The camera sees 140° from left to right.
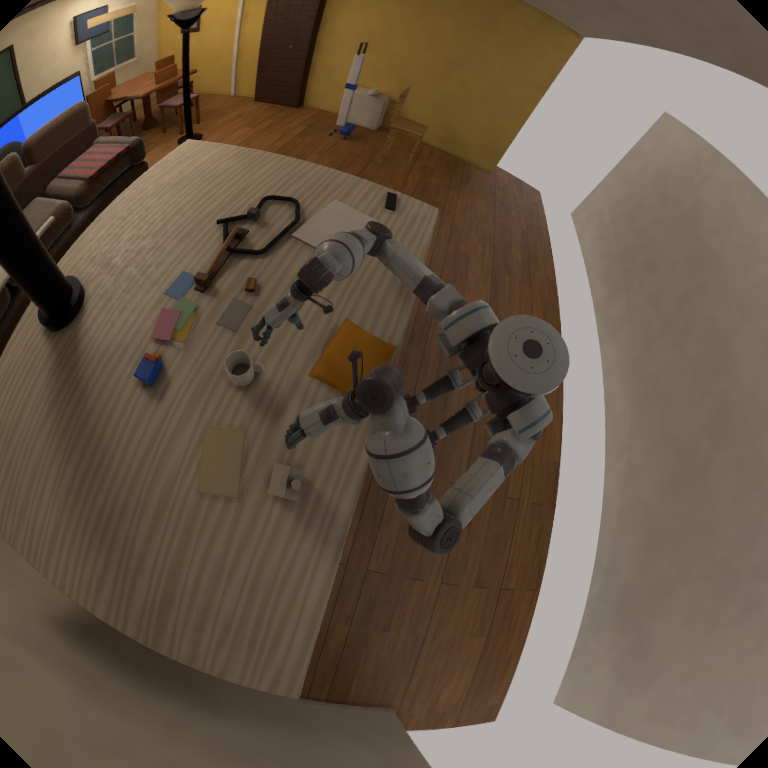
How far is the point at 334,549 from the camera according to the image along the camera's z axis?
88.2cm

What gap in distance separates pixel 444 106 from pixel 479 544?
5.13 metres

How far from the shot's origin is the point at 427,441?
2.117 ft

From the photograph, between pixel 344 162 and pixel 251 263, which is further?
pixel 344 162

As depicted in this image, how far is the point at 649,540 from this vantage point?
169.2 centimetres

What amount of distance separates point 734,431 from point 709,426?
0.25 m

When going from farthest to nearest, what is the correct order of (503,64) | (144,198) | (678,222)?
(503,64) > (678,222) > (144,198)

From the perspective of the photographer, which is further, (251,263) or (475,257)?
(475,257)

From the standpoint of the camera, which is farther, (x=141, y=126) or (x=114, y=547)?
(x=141, y=126)

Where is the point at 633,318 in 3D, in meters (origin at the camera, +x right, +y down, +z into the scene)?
(2.763, -0.725, 2.661)

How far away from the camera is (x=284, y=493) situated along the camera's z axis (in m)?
0.77

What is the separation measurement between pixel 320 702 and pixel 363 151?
17.462 ft

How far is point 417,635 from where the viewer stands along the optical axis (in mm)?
1592

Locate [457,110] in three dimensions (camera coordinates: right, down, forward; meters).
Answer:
(1.023, -3.807, 3.120)

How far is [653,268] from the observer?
7.973 feet

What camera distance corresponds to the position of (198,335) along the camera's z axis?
0.99 meters

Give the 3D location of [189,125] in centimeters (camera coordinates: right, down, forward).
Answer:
(-235.2, -312.6, 235.2)

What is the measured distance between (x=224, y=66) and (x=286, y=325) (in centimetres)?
555.3

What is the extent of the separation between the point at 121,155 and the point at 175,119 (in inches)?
93.63

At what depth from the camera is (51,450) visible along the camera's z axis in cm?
65.9

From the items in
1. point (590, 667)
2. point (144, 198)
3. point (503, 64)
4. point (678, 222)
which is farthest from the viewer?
point (503, 64)

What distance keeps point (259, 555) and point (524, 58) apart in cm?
523.2

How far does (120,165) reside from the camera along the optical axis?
1533 mm
